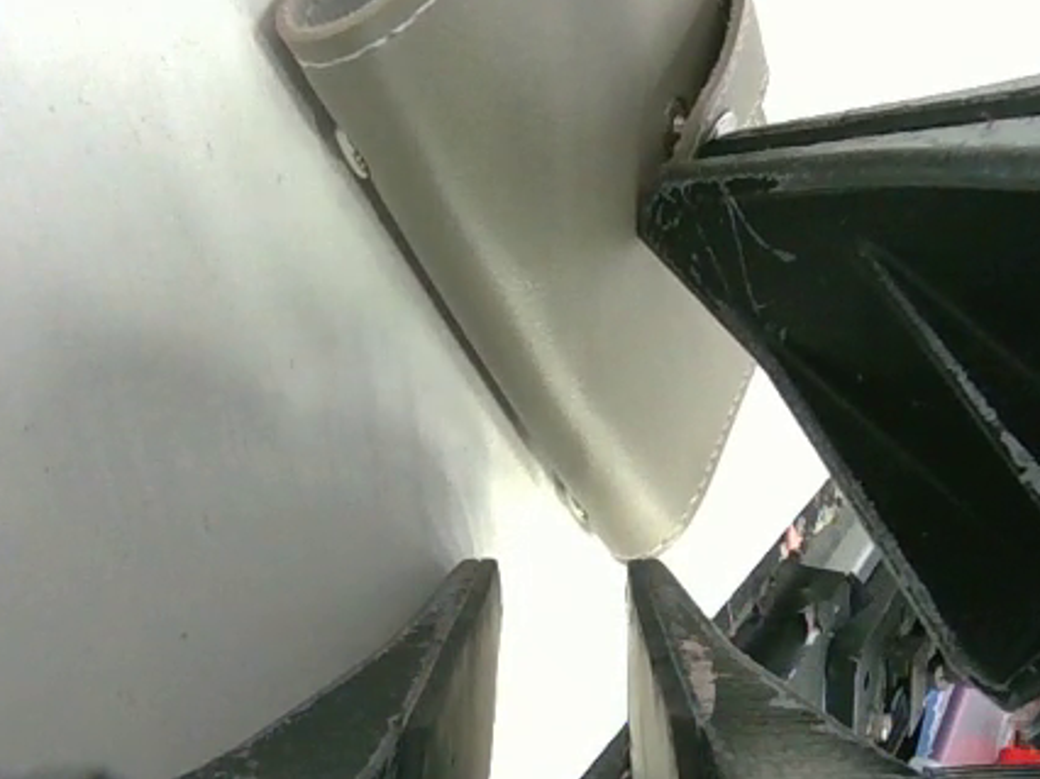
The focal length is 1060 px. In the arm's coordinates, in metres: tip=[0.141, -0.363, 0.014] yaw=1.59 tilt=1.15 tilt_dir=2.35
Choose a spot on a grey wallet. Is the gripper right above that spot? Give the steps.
Grey wallet: at (518, 30)
Going straight down, the gripper lands at: (554, 582)
Offset right in the image ≈ -0.017 m
Offset up in the image ≈ 0.070 m
Image right, in the arm's axes = (cos(yaw), sin(yaw)) = (cos(1.59), sin(1.59)) = (-0.019, 1.000)
Image up, in the arm's axes = (-sin(yaw), cos(yaw)) = (-1.000, -0.019)
Move = offset right × image right + offset up × image up = -0.017 × (-0.019, 1.000) + 0.070 × (-1.000, -0.019) = (-0.070, -0.018) m
Target = tip + move = (0.141, -0.363) + (-0.070, -0.018) = (0.071, -0.381) m
Distance to move = √((-0.070)² + (-0.018)²) = 0.072 m
Lined up (within 0.02 m)? 0.072 ≥ 0.02, so no
